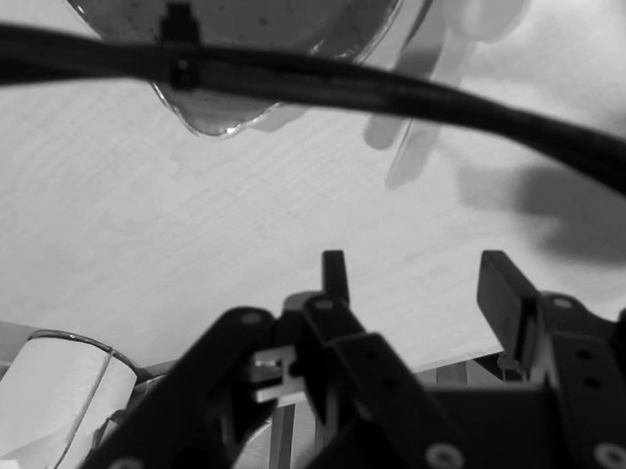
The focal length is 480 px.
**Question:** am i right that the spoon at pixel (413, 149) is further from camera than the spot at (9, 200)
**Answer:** no

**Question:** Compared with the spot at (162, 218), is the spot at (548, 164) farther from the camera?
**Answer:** no

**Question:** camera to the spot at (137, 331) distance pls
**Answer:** 62.5 centimeters

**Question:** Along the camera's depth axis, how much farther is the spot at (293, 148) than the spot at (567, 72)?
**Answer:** 7.8 centimeters

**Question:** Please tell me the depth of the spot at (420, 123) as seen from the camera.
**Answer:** 30.6 centimeters

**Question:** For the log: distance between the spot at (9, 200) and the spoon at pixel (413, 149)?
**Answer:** 37.5 centimeters

